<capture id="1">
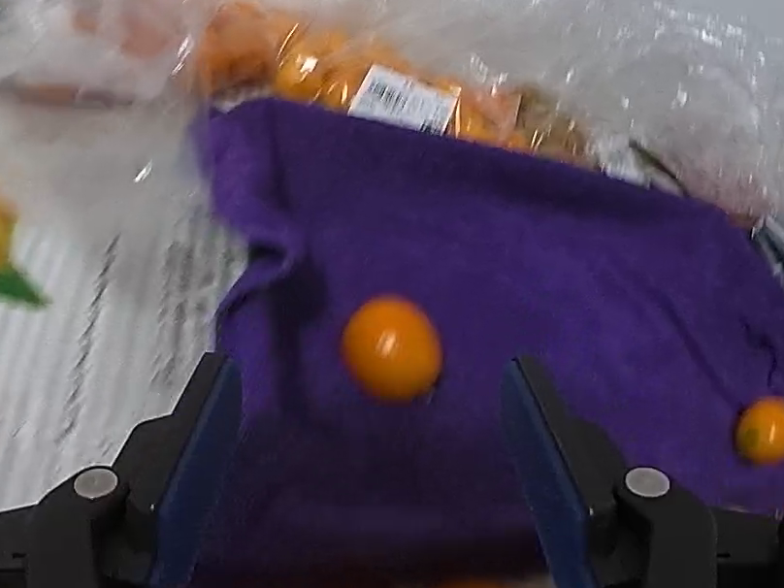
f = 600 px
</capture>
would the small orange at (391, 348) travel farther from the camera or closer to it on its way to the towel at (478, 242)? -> farther
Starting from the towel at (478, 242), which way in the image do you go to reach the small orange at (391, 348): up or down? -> down
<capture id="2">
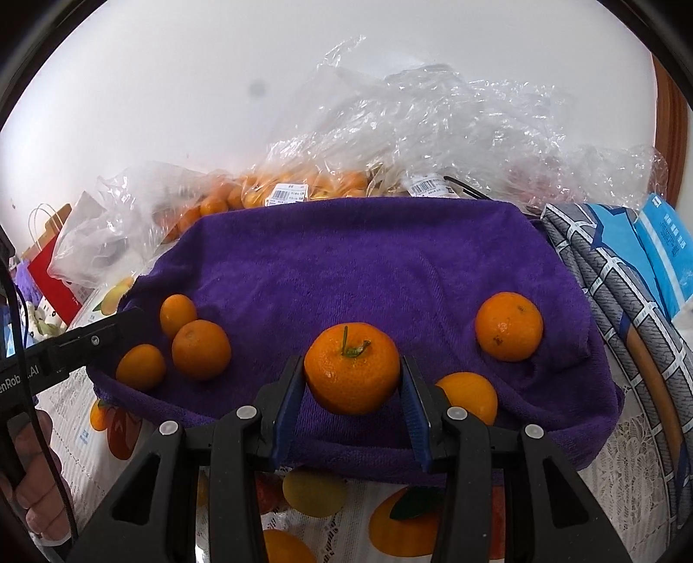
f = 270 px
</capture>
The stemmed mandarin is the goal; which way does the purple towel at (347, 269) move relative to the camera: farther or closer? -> closer
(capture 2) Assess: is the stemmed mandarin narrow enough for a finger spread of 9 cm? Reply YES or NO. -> YES.
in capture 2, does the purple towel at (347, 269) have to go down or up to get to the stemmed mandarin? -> down
